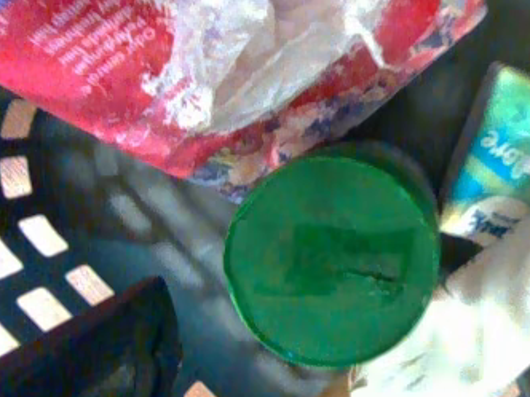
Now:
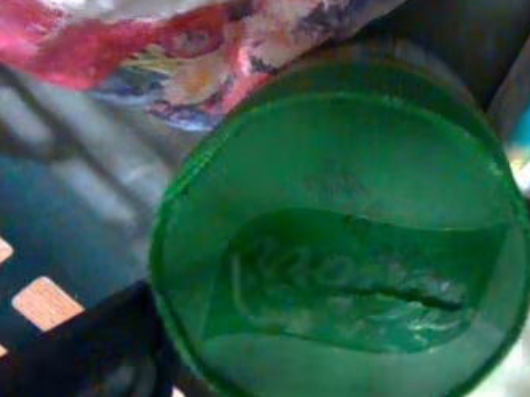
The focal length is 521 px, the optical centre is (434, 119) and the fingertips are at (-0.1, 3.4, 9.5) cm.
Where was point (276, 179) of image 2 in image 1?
[291, 209]
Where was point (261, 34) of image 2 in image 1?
[283, 139]
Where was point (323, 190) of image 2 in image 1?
[315, 213]
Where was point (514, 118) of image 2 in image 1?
[452, 184]
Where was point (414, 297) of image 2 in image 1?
[369, 274]
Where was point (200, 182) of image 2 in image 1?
[251, 212]
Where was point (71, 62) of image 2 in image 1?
[182, 159]
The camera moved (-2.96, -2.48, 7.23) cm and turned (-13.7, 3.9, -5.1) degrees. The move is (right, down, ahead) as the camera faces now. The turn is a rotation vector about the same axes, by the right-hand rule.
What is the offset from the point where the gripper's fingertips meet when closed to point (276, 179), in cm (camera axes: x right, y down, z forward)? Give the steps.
Match in image 1: (291, 209)
Lens distortion: small
Corrected for the turn = (291, 209) rotated by (13.7, -3.9, 5.1) degrees = (252, 69)
Shift in y = 69 - 179 = -110 px
Pixels from centre = 69 - 119 = -50 px
Depth = (focal length * move down - pixels from centre * move ahead) / shift = (521 * (-2.48) - (-50) * 7.23) / (-110) = (-1292.08 - (-361.5)) / (-110) = -930.58 / (-110) = 8.5 cm
Right of the camera = (x - centre x) * depth / focal length = (276 - 434) * 8.5 / 521 = -2.6 cm
Down from the camera = (y - centre y) * depth / focal length = (179 - 119) * 8.5 / 521 = 1.0 cm
Offset = (right, down, depth) - fingertips = (-2.6, 1.0, 8.5) - (-0.1, 3.4, 9.5) = (-2.5, -2.4, -1.0) cm
Between the fingers? no
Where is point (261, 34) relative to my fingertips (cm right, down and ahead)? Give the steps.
Match in image 1: (283, 139)
Lens distortion: small
Corrected for the turn = (283, 139) rotated by (13.7, -3.9, 5.1) degrees = (244, -4)
Shift in y = -4 - 34 = -38 px
Pixels from centre = -4 - 119 = -123 px
Depth = (focal length * move down - pixels from centre * move ahead) / shift = (521 * (-2.48) - (-123) * 7.23) / (-38) = (-1292.08 - (-889.29)) / (-38) = -402.79 / (-38) = 10.6 cm
Right of the camera = (x - centre x) * depth / focal length = (261 - 434) * 10.6 / 521 = -3.5 cm
Down from the camera = (y - centre y) * depth / focal length = (34 - 119) * 10.6 / 521 = -1.7 cm
Offset = (right, down, depth) - fingertips = (-3.5, -1.7, 10.6) - (-0.1, 3.4, 9.5) = (-3.4, -5.1, 1.1) cm
Between the fingers? no
